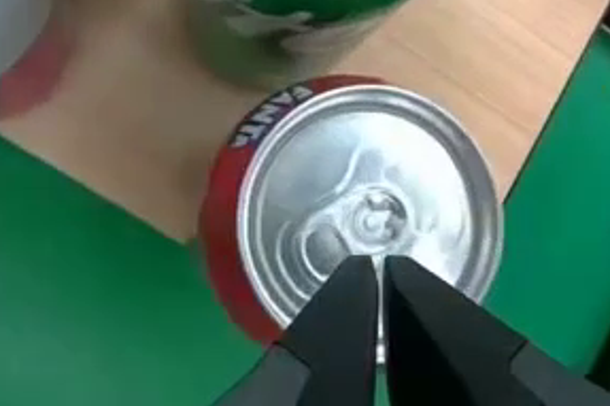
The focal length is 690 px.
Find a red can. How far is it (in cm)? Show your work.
Location: (368, 211)
Opposite edges: (204, 230), (487, 171)
Apparent size = √((487 − 204)² + (230 − 171)²) = 289 px
Physical size ≈ 5.7 cm
Depth = focal length × physical size / apparent size = 690 × 5.7 / 289 = 13.6 cm
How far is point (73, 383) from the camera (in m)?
0.28
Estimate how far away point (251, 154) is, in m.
0.13
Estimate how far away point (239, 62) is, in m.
0.22
